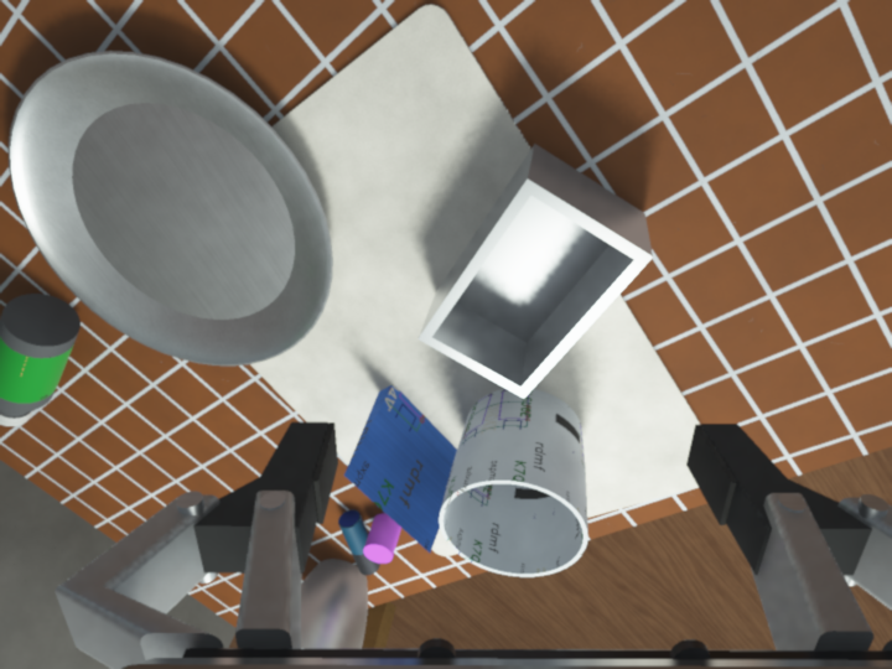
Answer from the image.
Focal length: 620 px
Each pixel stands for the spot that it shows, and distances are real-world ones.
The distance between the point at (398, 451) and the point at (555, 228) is 0.20 meters.
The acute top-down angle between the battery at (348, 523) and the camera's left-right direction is 78°.
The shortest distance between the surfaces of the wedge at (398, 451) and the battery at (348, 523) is 0.11 meters.
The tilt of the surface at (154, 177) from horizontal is 0°.
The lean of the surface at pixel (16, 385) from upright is 70°.
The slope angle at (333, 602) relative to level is 83°.
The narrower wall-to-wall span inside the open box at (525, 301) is 0.06 meters.
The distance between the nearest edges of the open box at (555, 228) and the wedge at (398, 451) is 0.09 meters.
